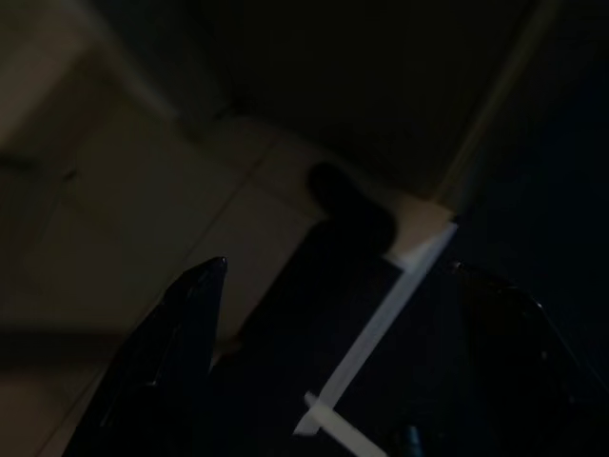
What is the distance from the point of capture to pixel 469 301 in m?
0.101

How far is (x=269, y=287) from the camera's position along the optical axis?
64.8cm

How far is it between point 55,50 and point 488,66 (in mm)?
887

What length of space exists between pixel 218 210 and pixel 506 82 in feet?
1.700

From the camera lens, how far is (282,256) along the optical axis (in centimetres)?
66.3

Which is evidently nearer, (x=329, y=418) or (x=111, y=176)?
(x=329, y=418)

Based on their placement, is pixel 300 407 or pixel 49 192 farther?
pixel 49 192

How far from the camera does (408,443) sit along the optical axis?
550 mm

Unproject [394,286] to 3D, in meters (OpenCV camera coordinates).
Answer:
(0.138, 0.094, 0.623)

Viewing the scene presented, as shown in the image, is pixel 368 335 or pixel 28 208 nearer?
pixel 368 335

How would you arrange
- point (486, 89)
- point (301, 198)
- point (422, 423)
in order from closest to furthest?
1. point (486, 89)
2. point (422, 423)
3. point (301, 198)

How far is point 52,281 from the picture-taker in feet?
2.557

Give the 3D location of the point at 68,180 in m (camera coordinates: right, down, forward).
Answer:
(-0.505, -0.099, 0.815)

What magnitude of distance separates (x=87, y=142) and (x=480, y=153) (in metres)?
0.769

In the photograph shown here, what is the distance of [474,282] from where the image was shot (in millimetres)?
98

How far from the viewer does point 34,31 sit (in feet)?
2.625

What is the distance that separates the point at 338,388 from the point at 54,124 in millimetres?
796

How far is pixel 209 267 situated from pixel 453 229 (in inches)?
23.64

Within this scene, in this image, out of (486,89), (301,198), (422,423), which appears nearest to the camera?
(486,89)

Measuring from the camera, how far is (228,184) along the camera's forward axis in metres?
0.741

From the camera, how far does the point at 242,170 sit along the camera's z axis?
74.6 centimetres

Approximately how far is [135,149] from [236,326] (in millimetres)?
440

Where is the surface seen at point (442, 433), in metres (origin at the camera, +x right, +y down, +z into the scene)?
(0.192, 0.293, 0.550)
